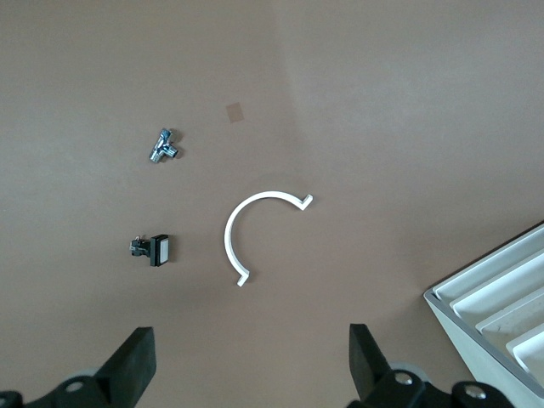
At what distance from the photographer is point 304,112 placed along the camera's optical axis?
0.559 metres

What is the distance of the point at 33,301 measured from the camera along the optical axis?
604 millimetres

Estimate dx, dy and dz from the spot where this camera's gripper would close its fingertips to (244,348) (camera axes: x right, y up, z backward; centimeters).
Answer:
(-4.6, -19.9, -44.7)

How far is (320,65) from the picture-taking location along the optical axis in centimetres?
54.9

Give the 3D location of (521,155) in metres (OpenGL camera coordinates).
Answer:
(0.426, 0.091, -0.563)

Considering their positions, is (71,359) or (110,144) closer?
(110,144)

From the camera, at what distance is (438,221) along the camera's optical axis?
0.579m

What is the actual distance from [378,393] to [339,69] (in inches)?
21.35

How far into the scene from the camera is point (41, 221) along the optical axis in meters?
0.586

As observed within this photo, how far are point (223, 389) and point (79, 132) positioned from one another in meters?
0.538

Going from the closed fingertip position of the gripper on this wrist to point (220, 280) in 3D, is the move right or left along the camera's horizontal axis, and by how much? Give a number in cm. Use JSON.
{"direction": "left", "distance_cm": 8.8}

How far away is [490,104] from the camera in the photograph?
554mm

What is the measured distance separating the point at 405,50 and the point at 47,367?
0.865 m

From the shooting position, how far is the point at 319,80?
552 mm

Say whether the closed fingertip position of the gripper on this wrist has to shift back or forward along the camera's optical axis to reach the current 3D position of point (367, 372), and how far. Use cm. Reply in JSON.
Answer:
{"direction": "back", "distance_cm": 4.6}

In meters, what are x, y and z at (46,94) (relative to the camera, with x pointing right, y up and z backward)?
(-0.391, 0.194, -0.559)

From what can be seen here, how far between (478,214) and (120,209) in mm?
633

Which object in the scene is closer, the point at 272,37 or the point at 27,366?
the point at 272,37

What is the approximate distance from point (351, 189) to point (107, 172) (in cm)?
42.8

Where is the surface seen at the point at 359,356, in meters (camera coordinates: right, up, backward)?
(0.034, -0.060, -0.131)

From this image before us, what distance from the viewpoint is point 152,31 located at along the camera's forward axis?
0.545 meters

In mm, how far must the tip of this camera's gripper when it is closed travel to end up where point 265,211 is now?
420

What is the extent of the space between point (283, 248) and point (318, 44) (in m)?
0.351

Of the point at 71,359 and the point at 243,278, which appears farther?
the point at 71,359

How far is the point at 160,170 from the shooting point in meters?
0.574
